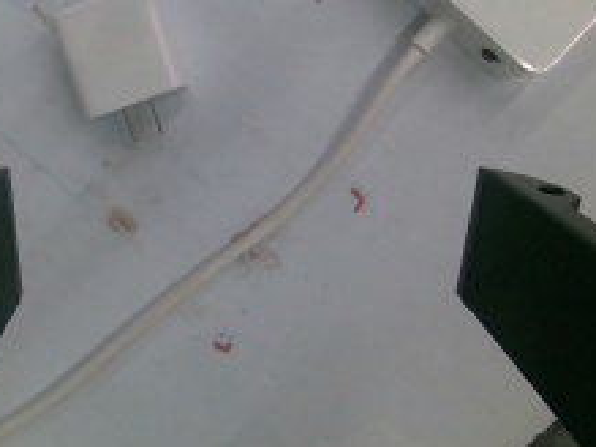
Q: What is the distance between the camera and pixel (25, 208), in cm? Tell me briefly.
A: Estimated at 27.4 centimetres.
Q: What distance is there between pixel (385, 118) and pixel (17, 361), in cm? Tell me briefly.
A: The distance is about 21.8 centimetres.
Q: What's the distance from my viewpoint to pixel (17, 361), in cm? Tell me briefly.
A: Approximately 28.6 centimetres.
Q: Depth estimate for pixel (385, 118), please. (in cm) Tell me briefly.
A: It's 28.5 centimetres away.
Q: Compute the depth of pixel (491, 374) in camera coordinates. (in cm) Tell me briefly.
A: It's about 31.3 centimetres away.
Q: I'm wondering how far pixel (363, 219) is from pixel (25, 208). (in cm) Tell me briefly.
A: ~16.5 centimetres
Q: Tell me the distance between pixel (336, 303) and pixel (491, 374). (in cm) Tell me briefly.
A: Estimated: 8.3 centimetres.
Q: What's the camera depth reading for pixel (123, 366), in cm? Tell me briefly.
A: Its depth is about 29.2 centimetres.
